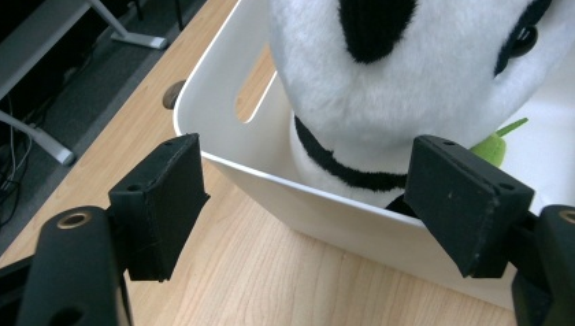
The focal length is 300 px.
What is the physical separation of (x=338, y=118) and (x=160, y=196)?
0.215 ft

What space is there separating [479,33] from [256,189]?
0.361ft

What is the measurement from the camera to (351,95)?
0.102m

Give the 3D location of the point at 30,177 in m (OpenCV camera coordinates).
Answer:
(-1.284, 0.072, 1.464)

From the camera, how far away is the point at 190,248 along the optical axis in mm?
278

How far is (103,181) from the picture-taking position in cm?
35.5

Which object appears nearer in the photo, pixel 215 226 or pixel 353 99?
pixel 353 99

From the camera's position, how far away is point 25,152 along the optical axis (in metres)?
1.558

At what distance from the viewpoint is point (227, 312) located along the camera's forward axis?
24.2 centimetres

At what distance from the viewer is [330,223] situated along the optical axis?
151 millimetres

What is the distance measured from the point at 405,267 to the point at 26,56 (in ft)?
6.182

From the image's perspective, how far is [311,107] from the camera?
0.359 ft

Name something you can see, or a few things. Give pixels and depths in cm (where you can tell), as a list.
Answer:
- panda (379, 74): 9.6 cm
- bin wall (326, 210)

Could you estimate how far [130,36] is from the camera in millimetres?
1678

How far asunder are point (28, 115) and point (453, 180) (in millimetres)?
2163

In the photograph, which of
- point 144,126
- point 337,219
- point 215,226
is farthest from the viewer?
point 144,126

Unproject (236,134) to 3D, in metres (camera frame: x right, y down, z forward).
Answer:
(-0.034, -0.019, 0.197)
